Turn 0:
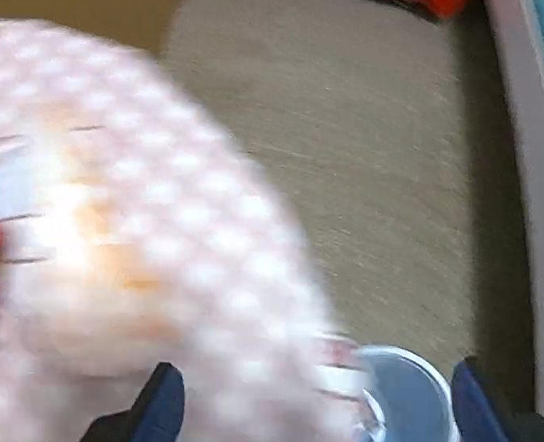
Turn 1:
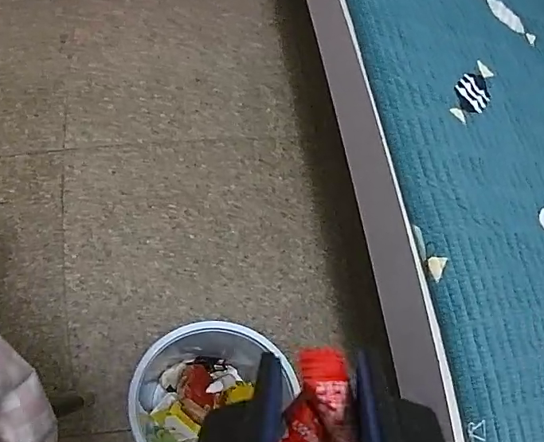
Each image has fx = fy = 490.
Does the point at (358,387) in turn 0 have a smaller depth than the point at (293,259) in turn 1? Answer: Yes
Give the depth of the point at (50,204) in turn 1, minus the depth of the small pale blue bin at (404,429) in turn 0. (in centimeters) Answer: 15.9
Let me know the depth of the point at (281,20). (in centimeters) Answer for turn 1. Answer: 129.4
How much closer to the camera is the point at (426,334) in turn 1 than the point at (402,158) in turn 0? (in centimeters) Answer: 55.1
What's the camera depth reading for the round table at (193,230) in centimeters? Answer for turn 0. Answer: 26.3
